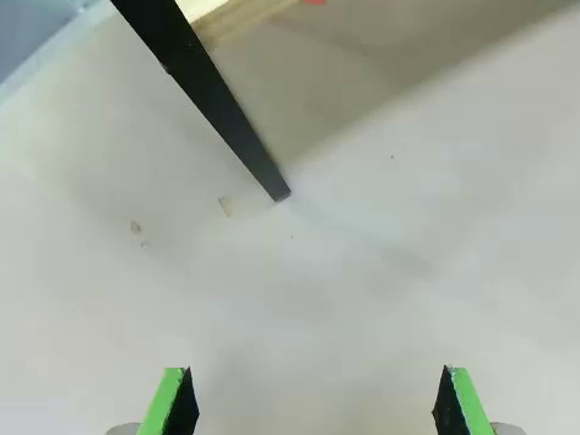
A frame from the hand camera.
I want to know how far the point at (375, 314) is from the camera. Tell me briefly. Depth: 23.1 cm.
Estimate depth: the point at (85, 385). Tell me briefly. 24.9 cm.
dist the point at (85, 385) to the point at (155, 15)? Tell me briefly. That's roughly 24.3 cm.
The point at (97, 392) from the point at (305, 266), distance? Tell me briefly. Close to 15.4 cm.
Which is nearer in depth, the point at (155, 15) or the point at (529, 374)? Tell me briefly. It looks like the point at (155, 15) is nearer.
